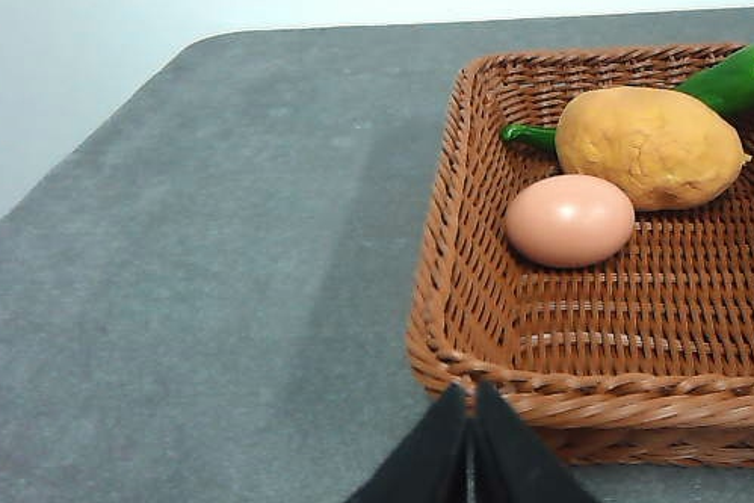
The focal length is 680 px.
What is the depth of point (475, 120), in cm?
36.3
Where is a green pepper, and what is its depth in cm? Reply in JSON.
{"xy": [748, 76], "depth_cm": 36.7}
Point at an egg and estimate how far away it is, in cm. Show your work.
Position in the image: (570, 219)
Edges: (505, 221), (635, 221)
Size in the image = 635 - 505 = 130 px
Physical size: about 5.9 cm
Depth = focal length * physical size / size in the image = 680 * 5.9 / 130 = 30.9 cm
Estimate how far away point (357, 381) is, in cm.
28.8
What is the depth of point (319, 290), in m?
0.340
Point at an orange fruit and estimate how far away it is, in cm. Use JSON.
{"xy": [650, 144], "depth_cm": 32.6}
